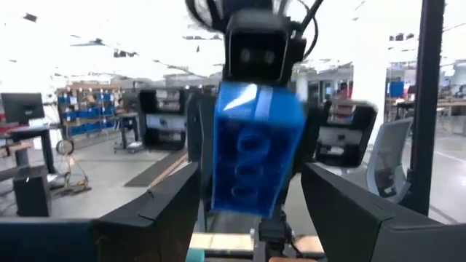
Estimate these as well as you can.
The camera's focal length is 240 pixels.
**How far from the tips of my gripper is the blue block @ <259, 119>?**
3.0 centimeters

